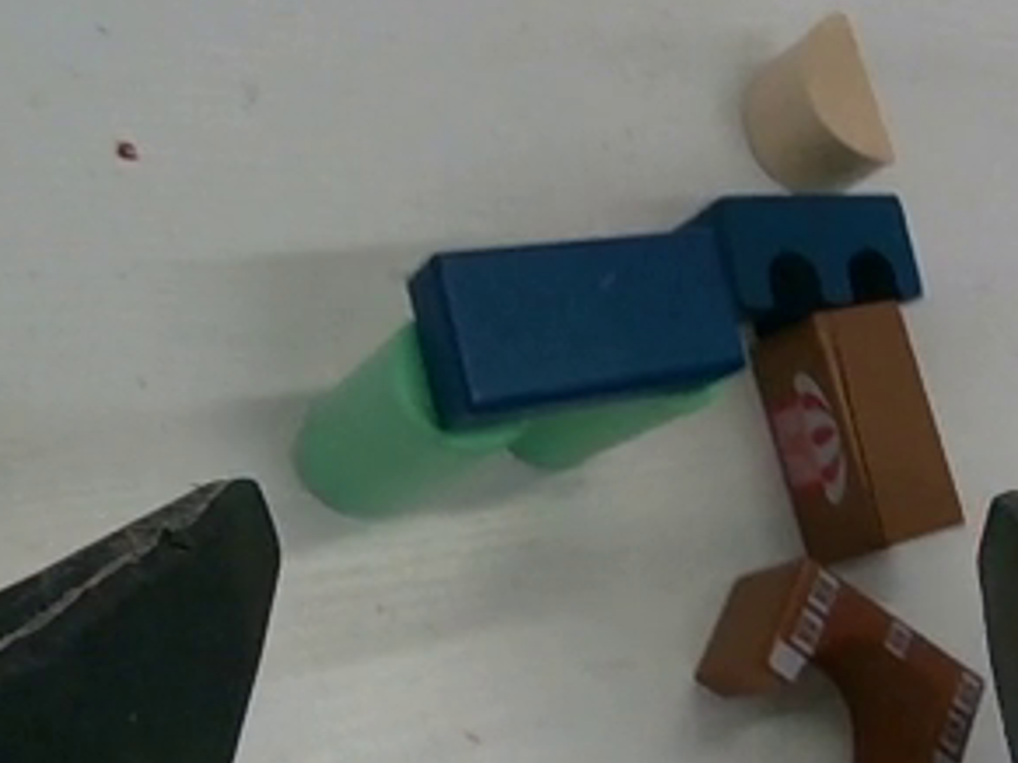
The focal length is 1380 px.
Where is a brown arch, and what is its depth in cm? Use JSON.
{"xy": [841, 673], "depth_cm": 33.9}
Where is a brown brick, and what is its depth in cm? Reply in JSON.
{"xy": [851, 428], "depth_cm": 33.5}
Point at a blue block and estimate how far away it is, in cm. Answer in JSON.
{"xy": [575, 316], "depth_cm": 25.0}
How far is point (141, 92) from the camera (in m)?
0.298
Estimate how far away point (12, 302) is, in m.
0.273
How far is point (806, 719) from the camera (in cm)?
34.0
